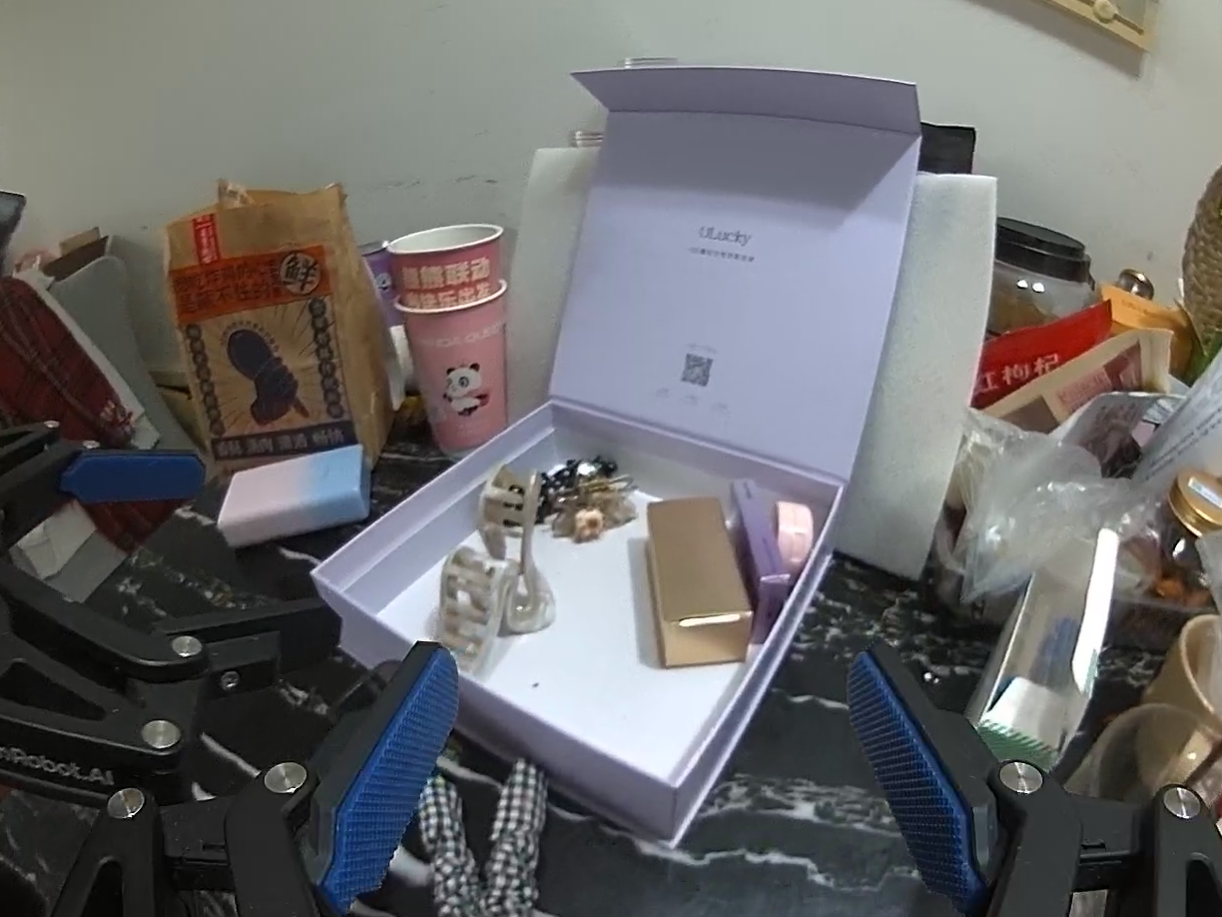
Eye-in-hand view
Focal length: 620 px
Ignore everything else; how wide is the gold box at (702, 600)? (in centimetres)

4.8

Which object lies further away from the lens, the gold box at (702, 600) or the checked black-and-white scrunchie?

gold box

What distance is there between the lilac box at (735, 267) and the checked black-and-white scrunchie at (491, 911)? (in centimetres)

37.3

